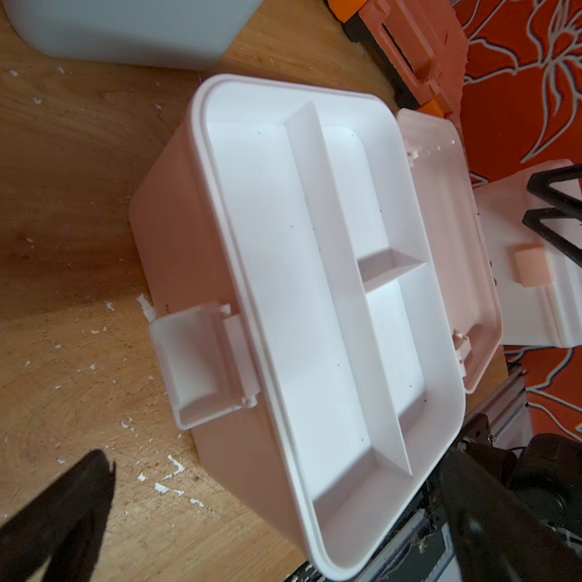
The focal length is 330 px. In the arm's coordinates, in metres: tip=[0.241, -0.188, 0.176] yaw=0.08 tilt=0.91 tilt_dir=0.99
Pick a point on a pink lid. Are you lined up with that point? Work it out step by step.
Pink lid: pixel (468, 314)
Where the gripper would land if it went straight down: (131, 402)
Offset right in the picture: about 0.314 m
Offset up in the picture: about 0.068 m
Picture right, in the arm's axes = (cos(yaw), sin(yaw)) = (cos(0.08), sin(0.08)) = (0.997, 0.080)
Picture up, in the arm's axes = (-sin(yaw), cos(yaw)) = (-0.080, 0.997)
Move = offset right * picture right + offset up * picture up = 0.314 * (0.997, 0.080) + 0.068 * (-0.080, 0.997) = (0.308, 0.093) m
Goal = tip + move = (0.241, -0.188) + (0.308, 0.093) = (0.549, -0.095) m
Distance to move = sqrt(0.308^2 + 0.093^2) = 0.322 m
Lined up (within 0.02 m)? 0.322 >= 0.02, so no
